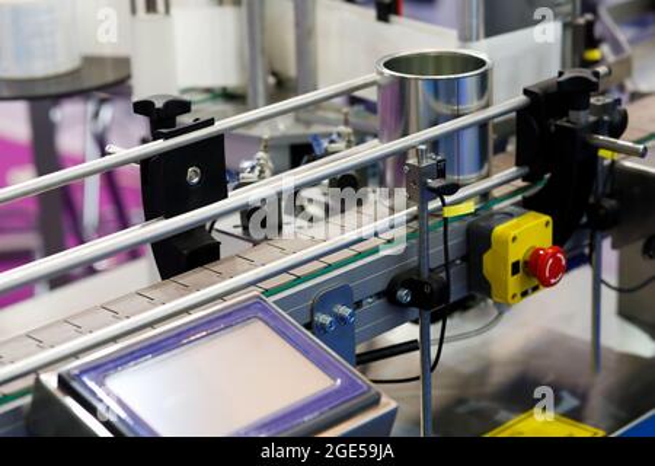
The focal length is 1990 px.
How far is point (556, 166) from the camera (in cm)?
173.3
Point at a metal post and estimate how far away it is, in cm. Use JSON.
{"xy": [425, 274], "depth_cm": 163.0}
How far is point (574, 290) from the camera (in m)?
2.106
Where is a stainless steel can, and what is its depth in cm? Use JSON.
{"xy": [435, 105], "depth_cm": 166.6}
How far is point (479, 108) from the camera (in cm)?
167.7
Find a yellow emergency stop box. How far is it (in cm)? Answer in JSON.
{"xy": [507, 252], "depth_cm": 168.5}
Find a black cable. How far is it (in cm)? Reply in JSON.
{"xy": [446, 316], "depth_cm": 170.9}
